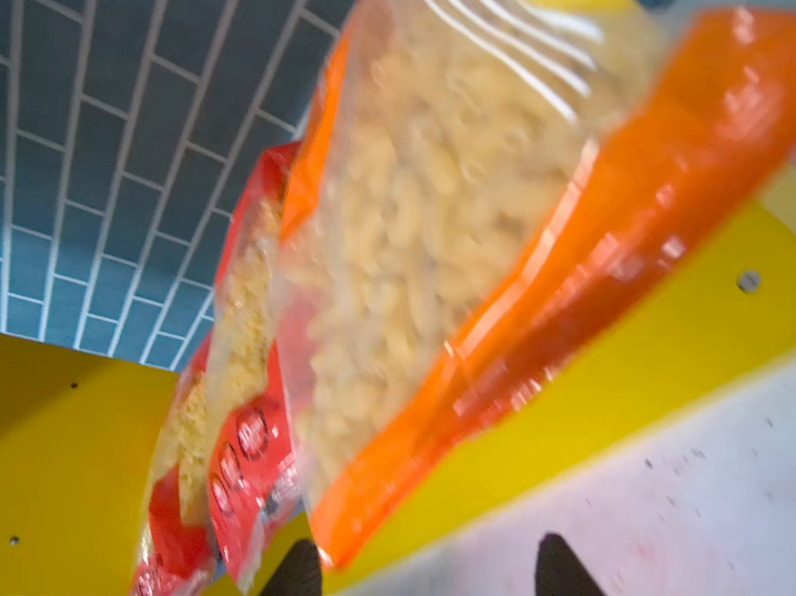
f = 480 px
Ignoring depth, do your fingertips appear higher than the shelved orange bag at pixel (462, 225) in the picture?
No.
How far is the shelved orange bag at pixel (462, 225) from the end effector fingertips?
7.2 centimetres from the fingertips.
